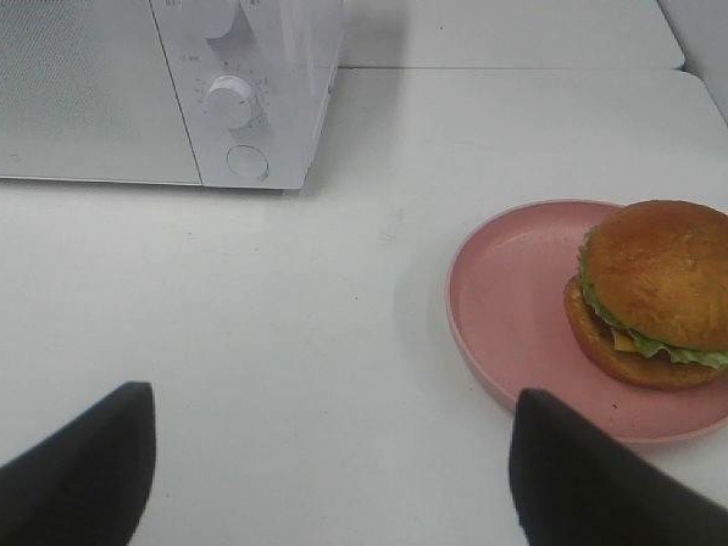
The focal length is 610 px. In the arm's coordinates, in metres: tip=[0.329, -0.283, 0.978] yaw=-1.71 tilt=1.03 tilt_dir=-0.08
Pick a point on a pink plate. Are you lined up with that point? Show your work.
Pink plate: at (509, 306)
Spot straight below the gripper: below the picture
Offset right in the picture ≈ 0.109 m
Offset up in the picture ≈ 0.201 m
Picture right, in the arm's axes = (cos(yaw), sin(yaw)) = (cos(-1.71), sin(-1.71)) = (-0.139, -0.990)
Picture up, in the arm's axes = (-sin(yaw), cos(yaw)) = (0.990, -0.139)
Move = offset right · picture right + offset up · picture up = 0.109 · (-0.139, -0.990) + 0.201 · (0.990, -0.139) = (0.184, -0.136) m
Target = tip + move = (0.329, -0.283) + (0.184, -0.136) = (0.513, -0.419) m
Distance to move = √(0.184² + (-0.136)²) = 0.229 m
Lined up (within 0.02 m)? 0.229 ≥ 0.02, so no
